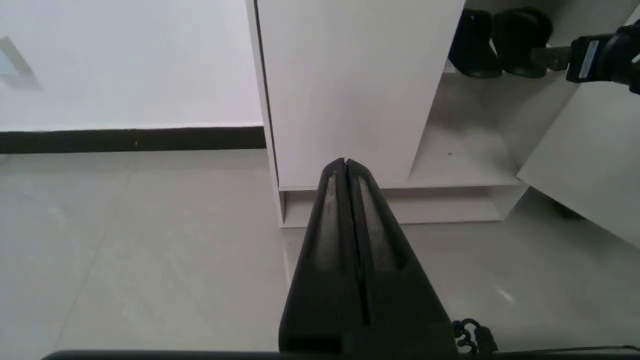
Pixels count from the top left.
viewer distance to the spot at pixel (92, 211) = 574 millimeters
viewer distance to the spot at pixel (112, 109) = 593 millimeters
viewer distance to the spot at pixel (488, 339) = 438 millimeters
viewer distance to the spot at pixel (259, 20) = 298 millimeters
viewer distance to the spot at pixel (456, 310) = 482 millimeters
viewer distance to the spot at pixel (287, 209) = 569 millimeters
